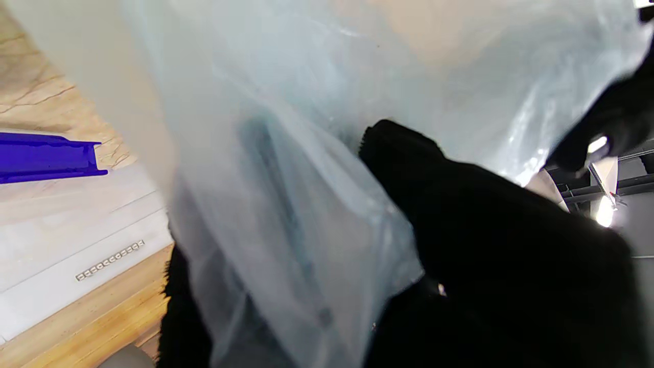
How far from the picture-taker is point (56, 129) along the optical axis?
21.7 cm

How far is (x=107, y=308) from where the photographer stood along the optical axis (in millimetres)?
352

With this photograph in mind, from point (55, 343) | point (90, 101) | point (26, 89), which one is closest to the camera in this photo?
point (26, 89)

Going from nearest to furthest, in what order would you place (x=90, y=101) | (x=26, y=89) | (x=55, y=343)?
(x=26, y=89) < (x=90, y=101) < (x=55, y=343)

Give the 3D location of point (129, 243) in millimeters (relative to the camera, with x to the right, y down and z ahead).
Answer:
(-269, 82, 377)

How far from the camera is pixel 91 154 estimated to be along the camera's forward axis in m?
0.22

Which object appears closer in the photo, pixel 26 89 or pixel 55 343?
pixel 26 89

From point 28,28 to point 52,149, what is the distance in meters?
0.09

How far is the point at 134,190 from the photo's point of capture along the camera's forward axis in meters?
0.39

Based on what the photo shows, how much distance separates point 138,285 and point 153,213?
98 millimetres

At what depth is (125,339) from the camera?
1.156 feet

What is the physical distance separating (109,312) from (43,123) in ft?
0.87

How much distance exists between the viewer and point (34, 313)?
319mm

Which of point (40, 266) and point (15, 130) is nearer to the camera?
point (15, 130)

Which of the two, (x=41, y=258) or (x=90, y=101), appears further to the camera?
(x=41, y=258)

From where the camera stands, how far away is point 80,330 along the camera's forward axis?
1.100 feet

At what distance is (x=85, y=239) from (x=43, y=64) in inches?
11.17

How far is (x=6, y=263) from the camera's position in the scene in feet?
1.02

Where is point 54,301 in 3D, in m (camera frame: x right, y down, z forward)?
(-0.327, 0.142, 0.329)

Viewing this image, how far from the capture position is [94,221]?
36.1 centimetres

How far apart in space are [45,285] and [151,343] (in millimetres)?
143

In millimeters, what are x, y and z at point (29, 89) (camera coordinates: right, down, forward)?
(-182, -57, 167)

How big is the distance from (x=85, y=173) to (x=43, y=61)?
0.09 metres
